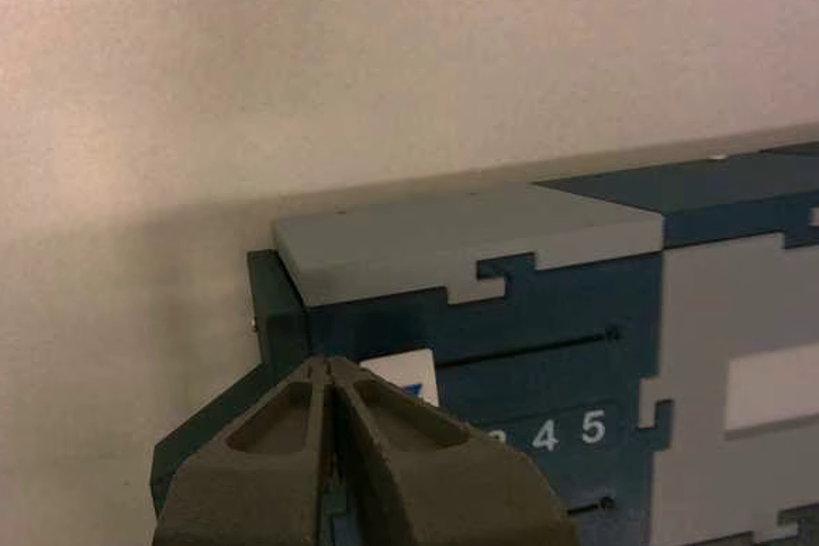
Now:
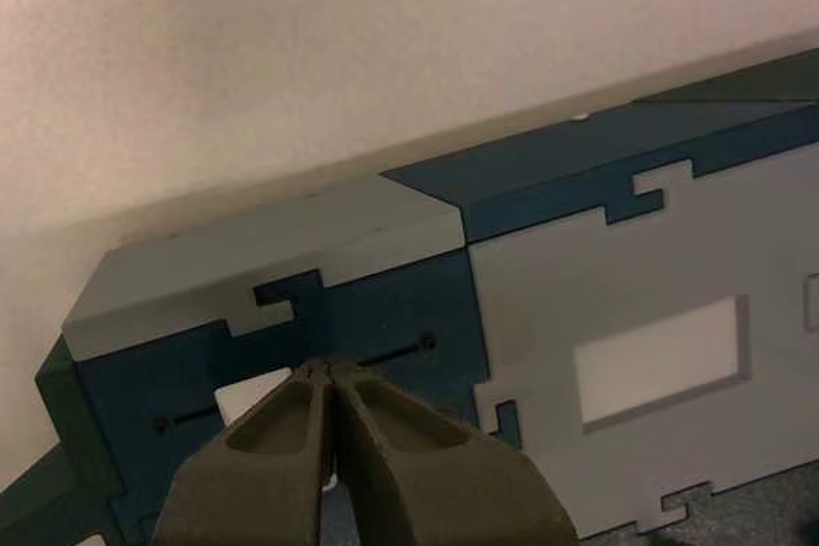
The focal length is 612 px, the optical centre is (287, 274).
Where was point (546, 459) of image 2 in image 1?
[687, 460]
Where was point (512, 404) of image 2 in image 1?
[669, 403]
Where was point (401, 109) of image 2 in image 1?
[551, 128]
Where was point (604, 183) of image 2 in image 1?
[787, 211]
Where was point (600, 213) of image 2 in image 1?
[779, 238]
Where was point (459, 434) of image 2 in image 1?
on the gripper
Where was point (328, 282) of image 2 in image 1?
[540, 265]
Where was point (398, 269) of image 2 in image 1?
[602, 263]
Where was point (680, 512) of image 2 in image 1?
[793, 528]
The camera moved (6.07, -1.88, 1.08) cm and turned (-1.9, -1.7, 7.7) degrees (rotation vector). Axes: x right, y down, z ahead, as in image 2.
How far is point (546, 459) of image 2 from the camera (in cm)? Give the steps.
In image 1: (687, 460)
Lens distortion: small
Corrected for the turn = (687, 460) rotated by (1.9, 1.7, -7.7) degrees = (730, 385)
Disparity in x = 730 - 546 = 184 px
Pixels from centre = 730 - 287 = 443 px
Depth = (focal length * move right - pixels from centre * move ahead) / disparity = (612 * 6.07 - 443 * 1.08) / 184 = (3714.84 - 478.44) / 184 = 3236.4 / 184 = 17.6 cm
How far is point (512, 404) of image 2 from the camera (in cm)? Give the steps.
In image 1: (669, 403)
Lens distortion: small
Corrected for the turn = (669, 403) rotated by (1.9, 1.7, -7.7) degrees = (705, 330)
Disparity in x = 705 - 512 = 193 px
Pixels from centre = 705 - 287 = 418 px
Depth = (focal length * move right - pixels from centre * move ahead) / disparity = (612 * 6.07 - 418 * 1.08) / 193 = (3714.84 - 451.44) / 193 = 3263.4 / 193 = 16.9 cm
